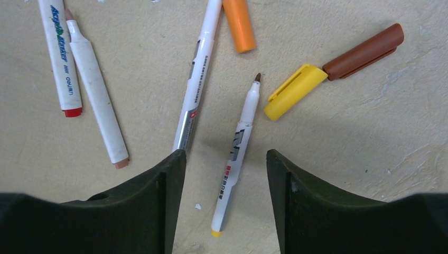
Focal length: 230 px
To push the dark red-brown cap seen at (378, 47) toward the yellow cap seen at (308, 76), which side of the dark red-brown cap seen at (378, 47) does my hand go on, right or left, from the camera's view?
Right
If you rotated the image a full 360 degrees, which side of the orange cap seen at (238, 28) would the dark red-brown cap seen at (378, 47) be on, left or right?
Right
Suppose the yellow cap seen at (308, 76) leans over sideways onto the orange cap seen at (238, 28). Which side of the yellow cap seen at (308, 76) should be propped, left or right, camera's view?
Left
